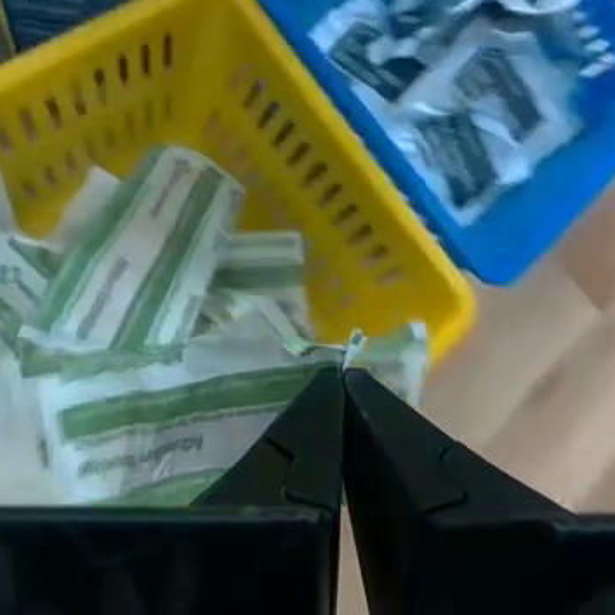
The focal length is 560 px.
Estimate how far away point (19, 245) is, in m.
0.136
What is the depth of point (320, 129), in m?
0.145
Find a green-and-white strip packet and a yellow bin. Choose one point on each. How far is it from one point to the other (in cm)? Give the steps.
Green-and-white strip packet: pixel (131, 284), depth ≈ 14.1 cm
Yellow bin: pixel (179, 73), depth ≈ 16.1 cm
Offset across the image ≈ 6.2 cm
Depth offset = 16.1 - 14.1 = 2.0 cm
Distance = √(offset across the image² + depth offset²) = √(6.2² + 2.0²) = 6.5 cm
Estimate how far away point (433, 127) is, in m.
0.189
